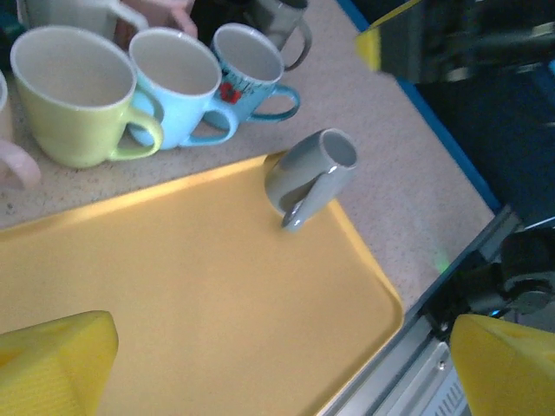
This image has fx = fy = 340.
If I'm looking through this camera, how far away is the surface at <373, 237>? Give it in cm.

about 47.4 centimeters

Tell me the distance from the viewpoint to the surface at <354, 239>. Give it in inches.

about 17.5 inches

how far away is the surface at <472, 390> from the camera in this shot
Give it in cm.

about 8.4 centimeters

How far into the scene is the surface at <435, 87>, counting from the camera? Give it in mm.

about 737 millimeters

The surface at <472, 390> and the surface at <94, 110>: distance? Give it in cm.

about 27.2 centimeters

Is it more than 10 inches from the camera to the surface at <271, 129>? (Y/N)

Y

